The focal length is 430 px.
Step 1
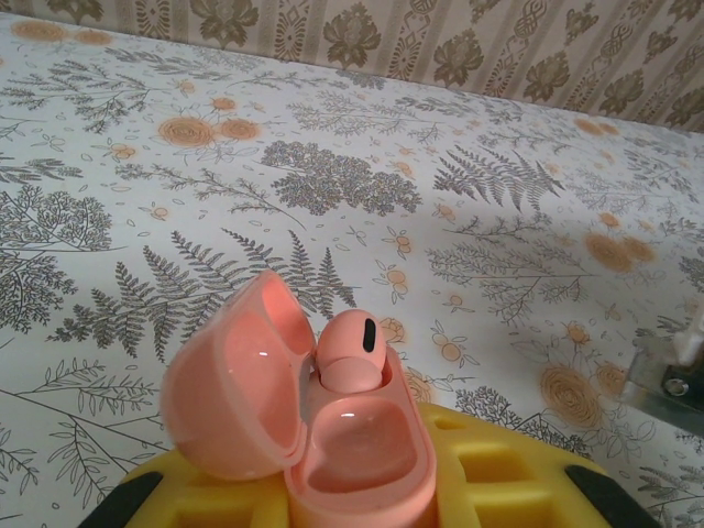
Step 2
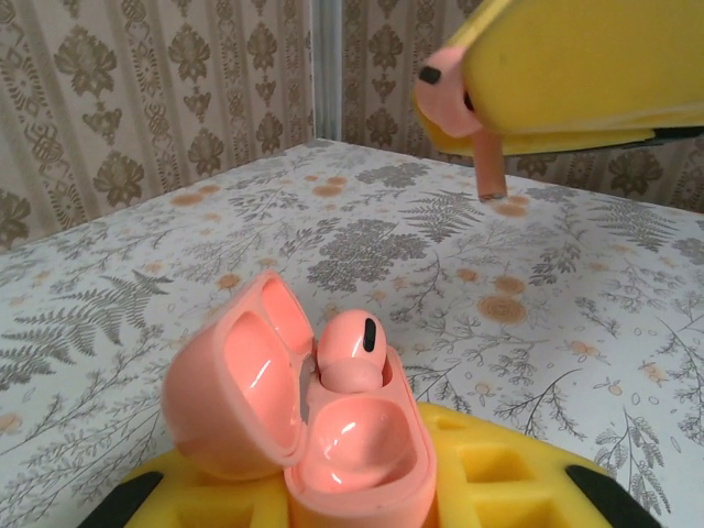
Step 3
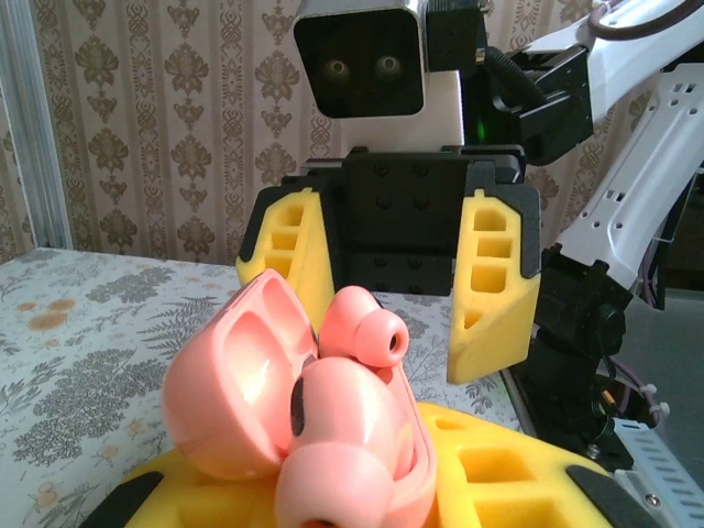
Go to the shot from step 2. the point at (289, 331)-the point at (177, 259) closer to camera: the point at (289, 331)
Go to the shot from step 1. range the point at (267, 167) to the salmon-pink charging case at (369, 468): 29.0 cm
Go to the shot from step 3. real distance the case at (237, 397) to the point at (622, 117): 75.3 cm
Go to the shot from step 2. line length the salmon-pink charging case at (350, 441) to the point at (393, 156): 68.8 cm
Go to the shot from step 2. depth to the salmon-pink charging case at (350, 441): 7.2 cm
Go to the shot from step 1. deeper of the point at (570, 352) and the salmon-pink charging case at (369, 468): the point at (570, 352)
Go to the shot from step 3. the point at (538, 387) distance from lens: 43.1 cm
